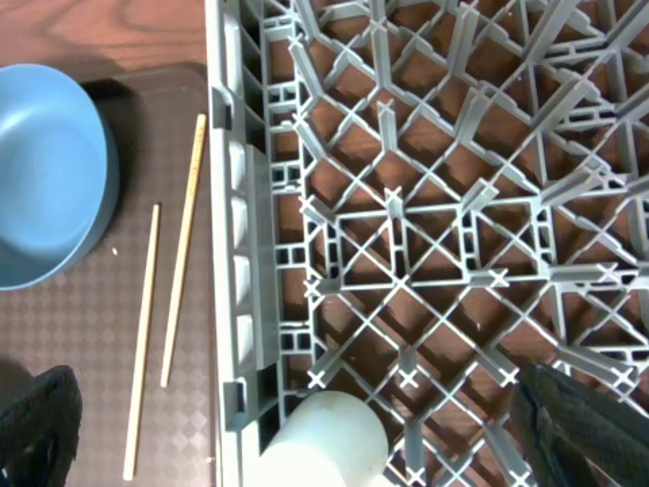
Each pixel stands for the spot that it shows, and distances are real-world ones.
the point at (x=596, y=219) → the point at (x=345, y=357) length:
0.204 meters.
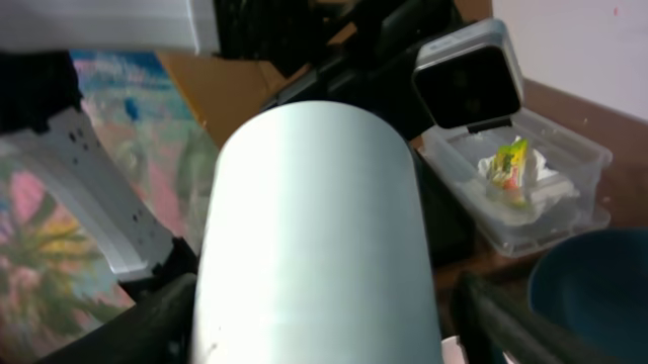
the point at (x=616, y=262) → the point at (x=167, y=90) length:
1.082 meters.
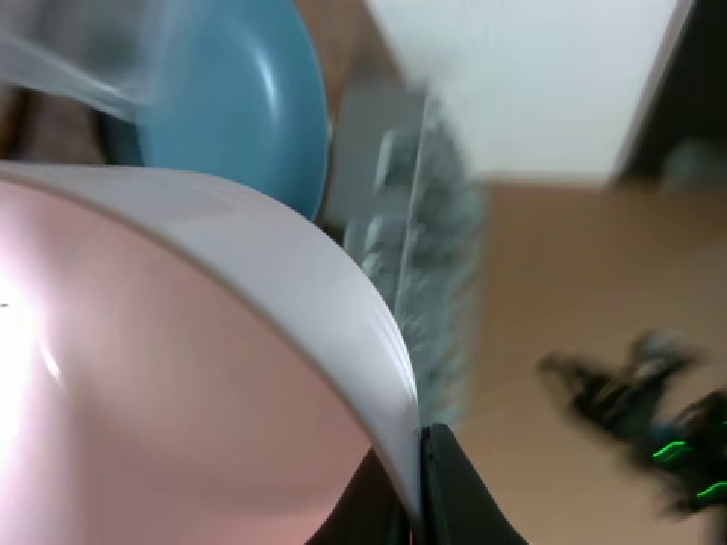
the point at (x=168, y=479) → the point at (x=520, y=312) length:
0.993 meters.
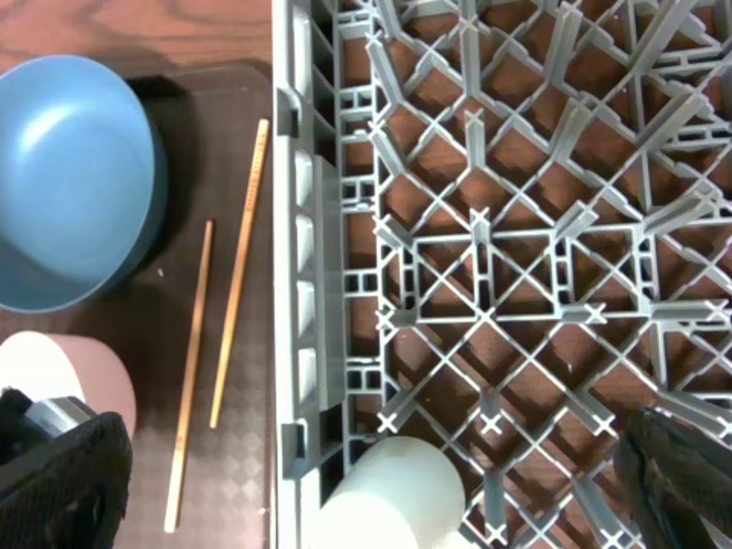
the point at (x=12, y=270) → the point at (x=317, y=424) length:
0.304 meters.
